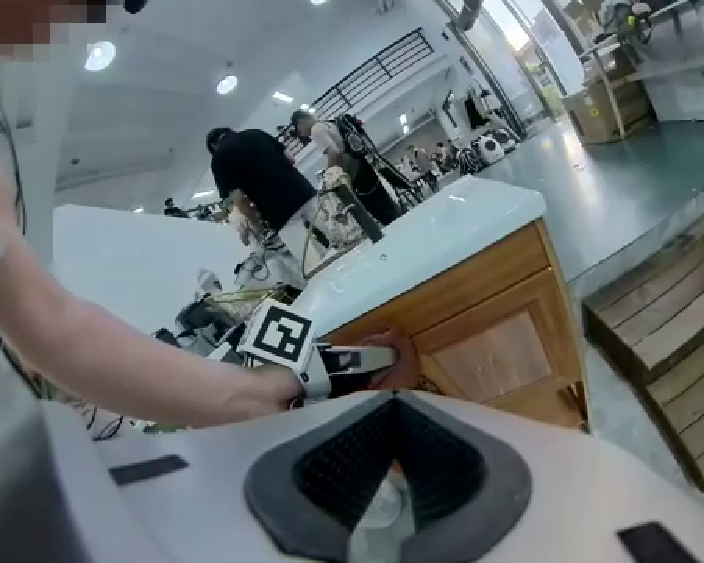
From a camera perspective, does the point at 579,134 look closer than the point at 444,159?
Yes

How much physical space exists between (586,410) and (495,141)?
12.218 ft

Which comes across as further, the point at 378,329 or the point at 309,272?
the point at 309,272

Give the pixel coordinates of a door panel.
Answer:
(504,343)

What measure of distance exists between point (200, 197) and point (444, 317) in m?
6.462

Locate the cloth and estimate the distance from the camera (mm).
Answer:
[401, 367], 314 mm

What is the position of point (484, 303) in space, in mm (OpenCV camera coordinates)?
(175, 30, 279)

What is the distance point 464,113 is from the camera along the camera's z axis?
12.821ft

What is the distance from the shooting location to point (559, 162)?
1.294 meters

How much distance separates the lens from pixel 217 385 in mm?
224

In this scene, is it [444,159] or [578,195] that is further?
[444,159]

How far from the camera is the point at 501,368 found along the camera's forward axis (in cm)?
32.5

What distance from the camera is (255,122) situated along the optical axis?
15.958 ft

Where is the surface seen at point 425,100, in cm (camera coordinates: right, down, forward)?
(152.8, -425.7, 449.5)

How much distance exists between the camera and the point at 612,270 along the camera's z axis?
0.480 m

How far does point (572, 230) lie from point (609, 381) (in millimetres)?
623

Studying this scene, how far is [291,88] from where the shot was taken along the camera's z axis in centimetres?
475.7

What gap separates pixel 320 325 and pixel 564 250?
0.908m

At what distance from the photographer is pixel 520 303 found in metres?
0.263
